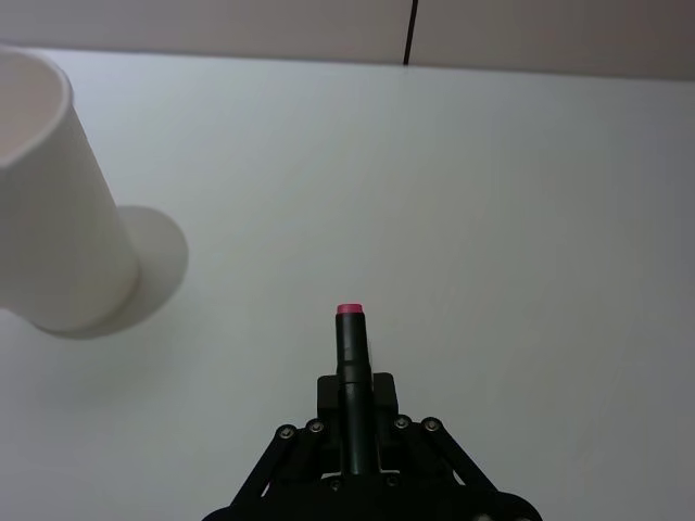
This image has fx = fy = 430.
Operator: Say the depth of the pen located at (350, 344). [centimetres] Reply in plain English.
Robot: The estimated depth of the pen located at (350, 344) from the camera is 17.5 cm.
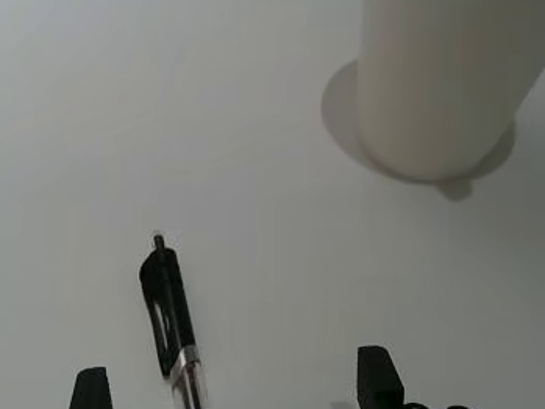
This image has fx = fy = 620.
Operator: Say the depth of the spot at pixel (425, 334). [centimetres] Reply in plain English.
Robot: The estimated depth of the spot at pixel (425, 334) from the camera is 25.0 cm.
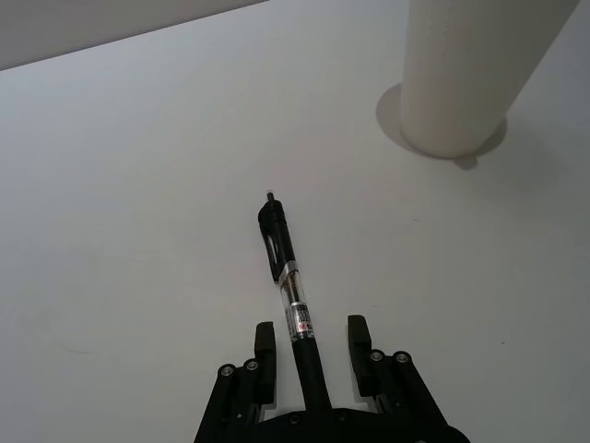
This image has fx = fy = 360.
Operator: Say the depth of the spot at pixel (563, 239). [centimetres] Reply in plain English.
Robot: The estimated depth of the spot at pixel (563, 239) from the camera is 21.1 cm.
